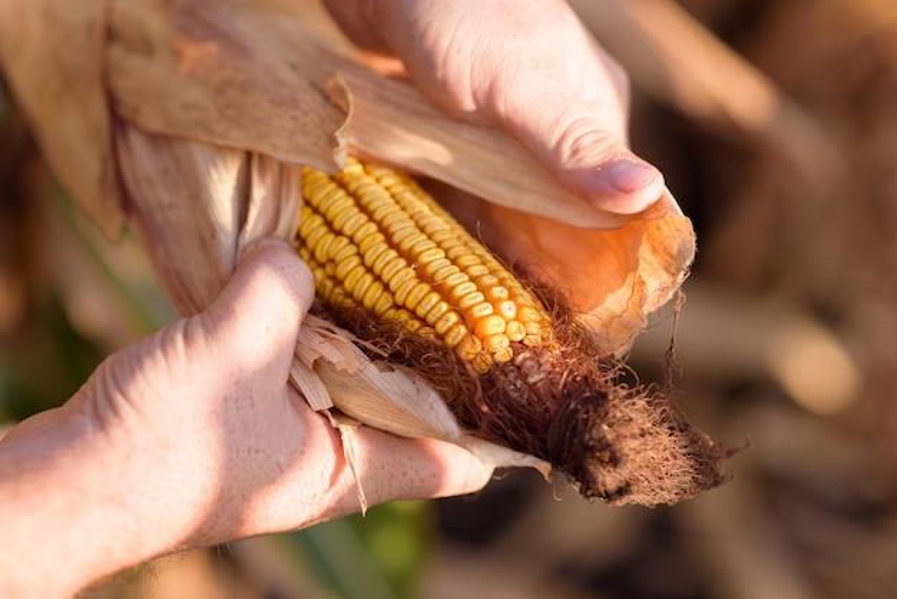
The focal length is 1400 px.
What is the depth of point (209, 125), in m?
0.469
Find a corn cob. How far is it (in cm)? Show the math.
Location: (489, 340)
Opposite edges: (304, 194), (691, 495)
Span in the image = √((691 - 304)² + (495 - 194)²) = 490 px
True span ≈ 14.6 cm
Distance from the camera = focal length × true span / span in the image = 1400 × 14.6 / 490 = 41.7 cm
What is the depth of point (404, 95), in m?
0.483
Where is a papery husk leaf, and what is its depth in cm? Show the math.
Location: (389, 396)
Opposite edges: (297, 344), (546, 476)
Span in the image = √((546 - 297)² + (476 - 344)²) = 282 px
True span ≈ 8.4 cm
Distance from the camera = focal length × true span / span in the image = 1400 × 8.4 / 282 = 41.7 cm
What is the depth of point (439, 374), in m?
0.417
